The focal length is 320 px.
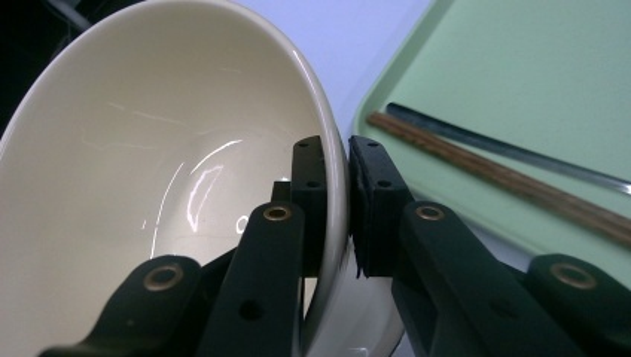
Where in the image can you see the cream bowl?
[149,185]

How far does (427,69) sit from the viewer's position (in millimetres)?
198

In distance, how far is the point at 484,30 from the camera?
0.196 metres

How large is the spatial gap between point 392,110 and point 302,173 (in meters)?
0.121

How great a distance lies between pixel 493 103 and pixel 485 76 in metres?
0.018

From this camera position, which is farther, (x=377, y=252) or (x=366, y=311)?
(x=366, y=311)

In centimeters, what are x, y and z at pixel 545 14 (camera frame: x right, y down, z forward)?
(13.5, -9.7, 18.8)

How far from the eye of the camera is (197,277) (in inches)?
2.37

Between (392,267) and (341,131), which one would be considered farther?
(341,131)

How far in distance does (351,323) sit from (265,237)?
4.52 inches

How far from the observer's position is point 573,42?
17.7 centimetres

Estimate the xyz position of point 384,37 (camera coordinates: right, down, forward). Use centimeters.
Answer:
(4.7, -9.7, 22.0)

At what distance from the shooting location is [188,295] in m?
0.056

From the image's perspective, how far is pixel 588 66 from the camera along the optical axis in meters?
0.169

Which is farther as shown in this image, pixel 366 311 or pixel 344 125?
pixel 344 125

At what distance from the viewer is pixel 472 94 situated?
18.3cm

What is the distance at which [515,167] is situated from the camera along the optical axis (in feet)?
0.532

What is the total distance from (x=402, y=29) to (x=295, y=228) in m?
0.196
